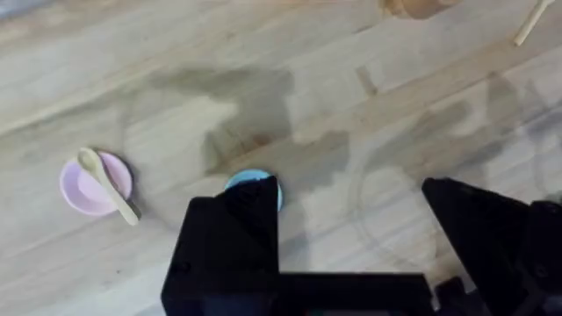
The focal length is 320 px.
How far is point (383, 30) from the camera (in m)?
0.435
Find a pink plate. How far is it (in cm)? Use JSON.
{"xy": [84, 194], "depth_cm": 39.5}
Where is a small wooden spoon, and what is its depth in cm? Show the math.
Location: (90, 161)
Endpoints: (80, 149), (138, 218)
Span in the image = √((138 − 80)² + (218 − 149)²) = 90 px
Physical span ≈ 10.9 cm
Distance = focal length × physical span / span in the image = 320 × 10.9 / 90 = 38.8 cm
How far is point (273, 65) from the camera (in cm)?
41.7
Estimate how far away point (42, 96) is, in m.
0.377
